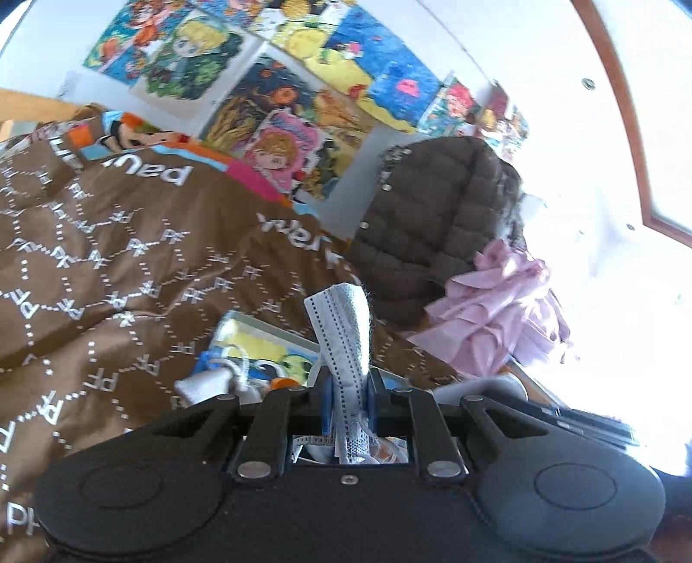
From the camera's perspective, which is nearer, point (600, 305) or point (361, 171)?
point (361, 171)

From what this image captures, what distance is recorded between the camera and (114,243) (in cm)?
38.5

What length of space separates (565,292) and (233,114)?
105.16 inches

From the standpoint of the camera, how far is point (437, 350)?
673 millimetres

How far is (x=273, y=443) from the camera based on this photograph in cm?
6.9

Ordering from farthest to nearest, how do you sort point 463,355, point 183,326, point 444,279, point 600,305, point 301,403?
point 600,305, point 444,279, point 463,355, point 183,326, point 301,403

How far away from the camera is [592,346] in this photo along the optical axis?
2.28 m

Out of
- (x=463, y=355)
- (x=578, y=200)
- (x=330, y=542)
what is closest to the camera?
(x=330, y=542)

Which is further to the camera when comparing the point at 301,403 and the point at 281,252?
the point at 281,252

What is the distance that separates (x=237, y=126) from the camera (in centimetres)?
92.7

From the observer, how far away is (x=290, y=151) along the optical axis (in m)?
1.04

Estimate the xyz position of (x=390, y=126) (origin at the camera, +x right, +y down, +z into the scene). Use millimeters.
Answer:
(157, -674, 1135)

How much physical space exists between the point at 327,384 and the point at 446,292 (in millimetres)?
713

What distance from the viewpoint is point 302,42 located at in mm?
865

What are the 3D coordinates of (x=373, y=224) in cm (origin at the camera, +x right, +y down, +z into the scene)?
(7.2, -22.5, 96.9)

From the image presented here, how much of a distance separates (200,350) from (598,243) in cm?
319.3

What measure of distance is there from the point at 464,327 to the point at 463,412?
0.62m

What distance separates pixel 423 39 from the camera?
1.01 meters

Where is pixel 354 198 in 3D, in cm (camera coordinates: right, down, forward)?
(1.6, -39.2, 123.2)

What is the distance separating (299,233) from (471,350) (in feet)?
1.50

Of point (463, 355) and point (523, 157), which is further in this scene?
point (523, 157)

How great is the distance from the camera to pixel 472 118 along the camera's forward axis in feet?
4.19

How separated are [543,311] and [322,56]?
1098mm
